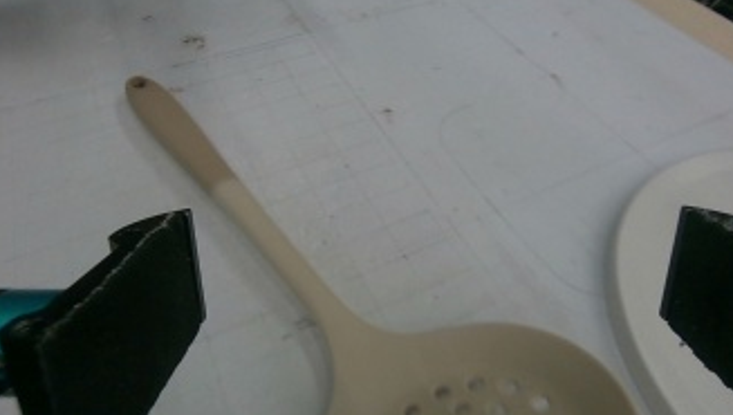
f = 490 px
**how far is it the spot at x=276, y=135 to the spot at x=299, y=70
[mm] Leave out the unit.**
65

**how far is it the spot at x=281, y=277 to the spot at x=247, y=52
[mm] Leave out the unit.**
188

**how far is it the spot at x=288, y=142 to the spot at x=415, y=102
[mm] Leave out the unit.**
85

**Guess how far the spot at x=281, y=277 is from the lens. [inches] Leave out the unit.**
8.9

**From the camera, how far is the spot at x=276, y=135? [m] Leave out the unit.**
0.288

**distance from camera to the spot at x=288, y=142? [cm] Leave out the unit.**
28.4

